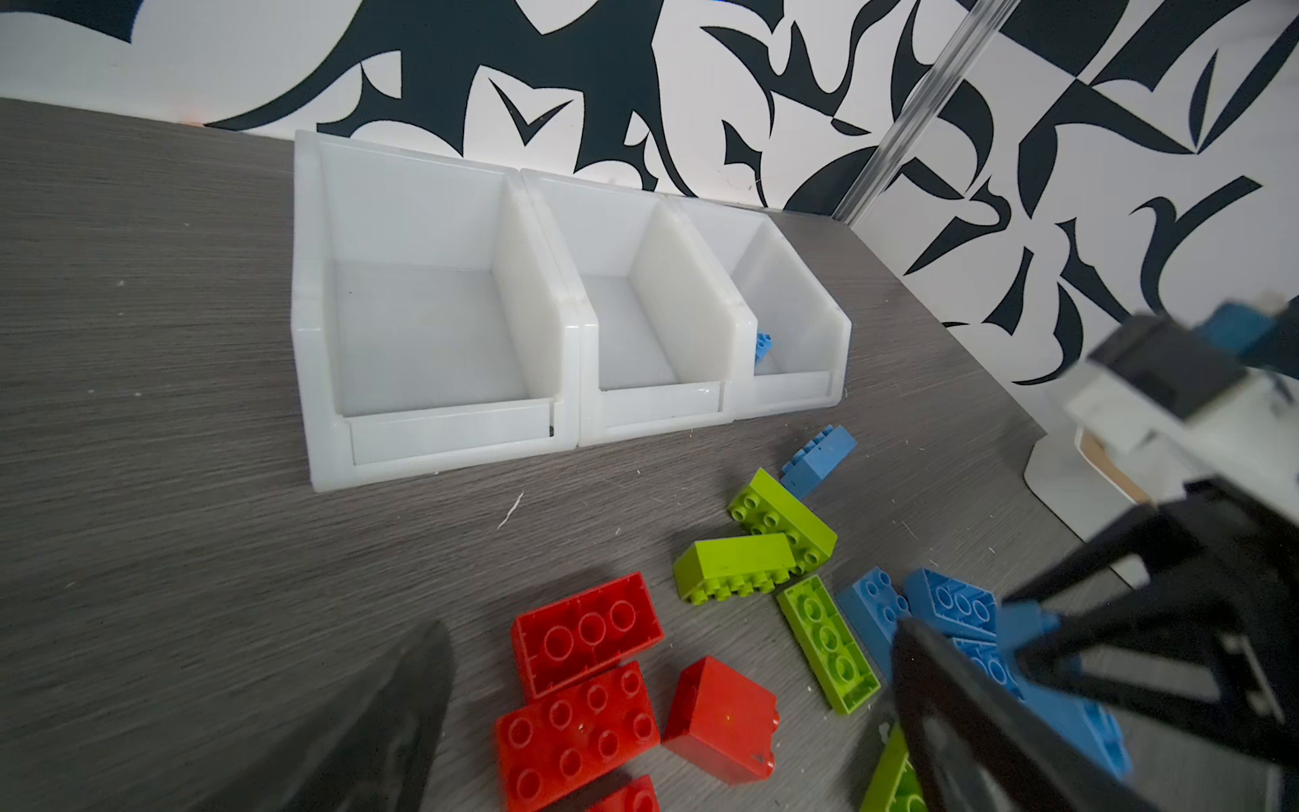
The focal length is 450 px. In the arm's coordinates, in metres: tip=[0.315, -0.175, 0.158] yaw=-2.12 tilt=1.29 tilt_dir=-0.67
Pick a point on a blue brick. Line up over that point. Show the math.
Blue brick: at (958, 607)
Going straight down, the gripper lands at: (539, 762)
Offset right in the picture ≈ 0.267 m
Offset up in the picture ≈ 0.090 m
Picture right, in the arm's axes = (cos(yaw), sin(yaw)) = (cos(-2.12), sin(-2.12)) = (-0.522, -0.853)
Picture up, in the arm's axes = (-sin(yaw), cos(yaw)) = (0.853, -0.522)
Move = offset right * picture right + offset up * picture up = 0.267 * (-0.522, -0.853) + 0.090 * (0.853, -0.522) = (-0.063, -0.275) m
Target = tip + move = (0.315, -0.175) + (-0.063, -0.275) = (0.252, -0.450) m
Distance to move = sqrt((-0.063)^2 + (-0.275)^2) = 0.282 m
Lined up before moving (within 0.02 m)? 0.282 >= 0.02, so no
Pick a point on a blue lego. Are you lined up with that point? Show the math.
Blue lego: at (805, 471)
Going straight down, the gripper lands at: (539, 762)
Offset right in the picture ≈ 0.160 m
Offset up in the picture ≈ 0.162 m
Picture right, in the arm's axes = (cos(yaw), sin(yaw)) = (cos(-2.12), sin(-2.12)) = (-0.522, -0.853)
Picture up, in the arm's axes = (-sin(yaw), cos(yaw)) = (0.853, -0.522)
Move = offset right * picture right + offset up * picture up = 0.160 * (-0.522, -0.853) + 0.162 * (0.853, -0.522) = (0.055, -0.221) m
Target = tip + move = (0.315, -0.175) + (0.055, -0.221) = (0.370, -0.396) m
Distance to move = sqrt(0.055^2 + (-0.221)^2) = 0.228 m
Lined up (within 0.02 m)? 0.228 >= 0.02, so no
